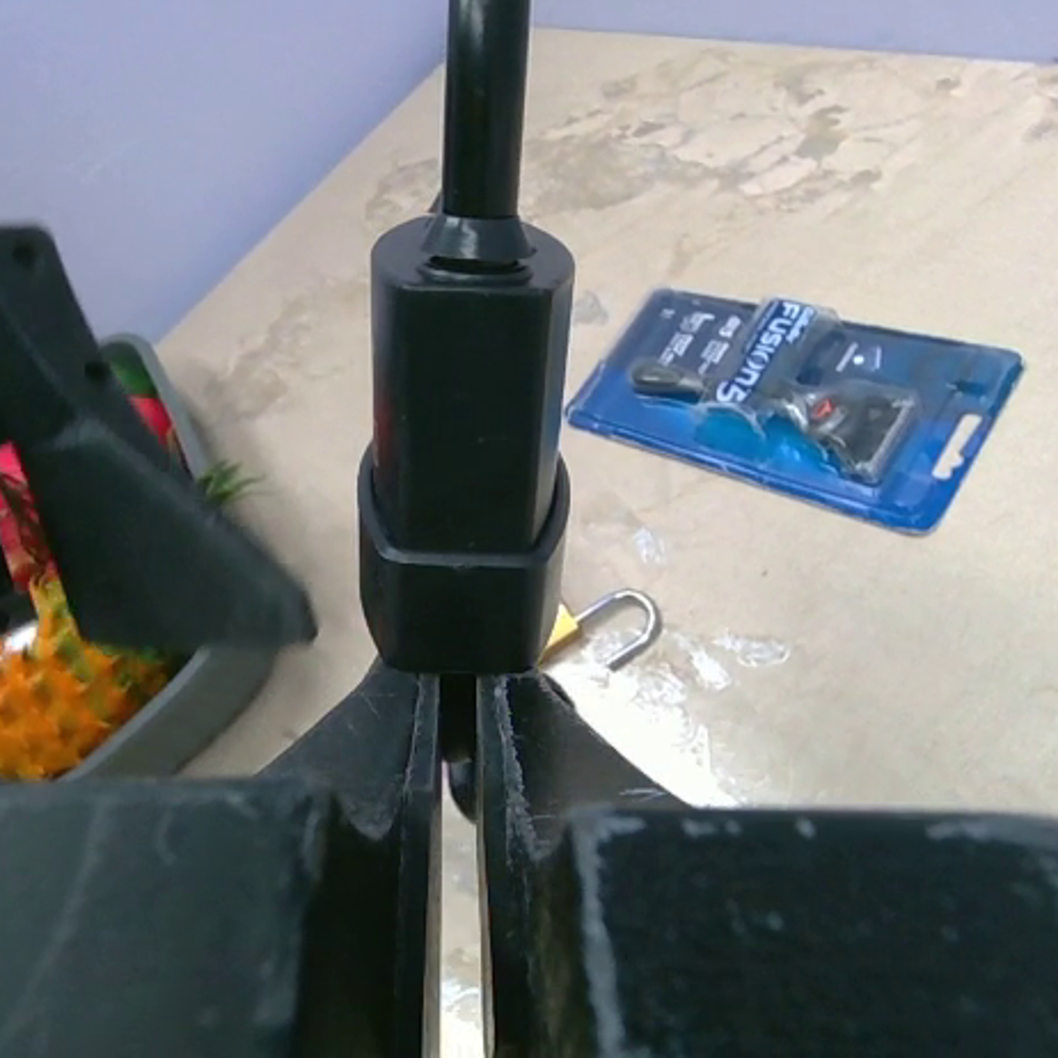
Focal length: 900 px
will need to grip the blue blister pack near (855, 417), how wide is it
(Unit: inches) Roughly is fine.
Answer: 4
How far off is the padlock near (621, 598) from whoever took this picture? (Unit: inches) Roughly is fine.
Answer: 17
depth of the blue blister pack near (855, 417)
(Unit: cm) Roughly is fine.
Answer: 40
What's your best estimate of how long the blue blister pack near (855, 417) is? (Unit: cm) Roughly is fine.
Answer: 19
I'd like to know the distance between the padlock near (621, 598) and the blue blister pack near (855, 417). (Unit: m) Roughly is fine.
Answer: 0.13
